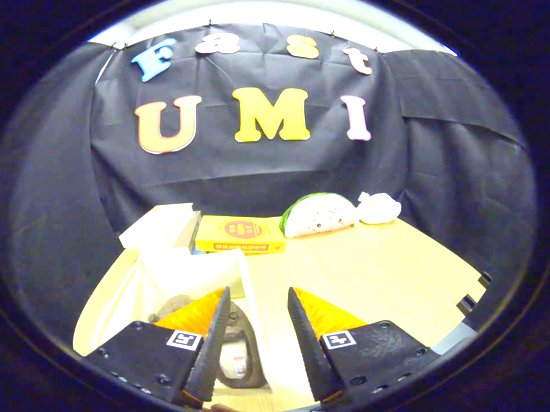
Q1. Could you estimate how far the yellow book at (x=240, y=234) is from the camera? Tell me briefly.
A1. Close to 53.4 cm.

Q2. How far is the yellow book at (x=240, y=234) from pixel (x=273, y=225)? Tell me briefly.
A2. Just about 13.9 cm.

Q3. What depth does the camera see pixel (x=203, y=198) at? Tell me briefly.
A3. Close to 82.7 cm.

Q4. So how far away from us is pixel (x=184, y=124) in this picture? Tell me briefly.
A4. I'd say 70.6 cm.

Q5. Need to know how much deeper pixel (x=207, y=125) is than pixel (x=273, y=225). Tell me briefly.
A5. 9.8 cm farther.

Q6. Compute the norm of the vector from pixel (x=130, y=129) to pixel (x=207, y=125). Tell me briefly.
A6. roughly 41.9 cm

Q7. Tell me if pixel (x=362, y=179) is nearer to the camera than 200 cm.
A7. yes

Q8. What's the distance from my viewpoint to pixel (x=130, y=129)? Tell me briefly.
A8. Roughly 62.6 cm.

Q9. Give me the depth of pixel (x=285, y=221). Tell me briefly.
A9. Approximately 62.8 cm.

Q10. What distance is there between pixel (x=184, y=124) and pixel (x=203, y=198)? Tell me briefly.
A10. About 42.7 cm apart.

